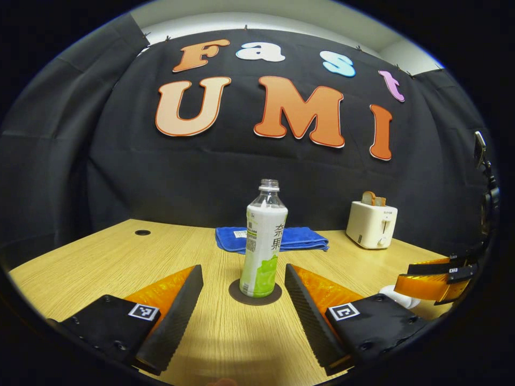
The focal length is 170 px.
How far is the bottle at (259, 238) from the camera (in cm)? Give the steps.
Physical size ≈ 4.9 cm
Edges: (246, 237), (281, 240)
Apparent size = √((281 − 246)² + (240 − 237)²) = 35 px
Distance = focal length × physical size ÷ apparent size = 170 × 4.9 ÷ 35 = 23.8 cm
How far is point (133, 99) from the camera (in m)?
0.576
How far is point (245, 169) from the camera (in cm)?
61.2
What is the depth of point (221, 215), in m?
0.635
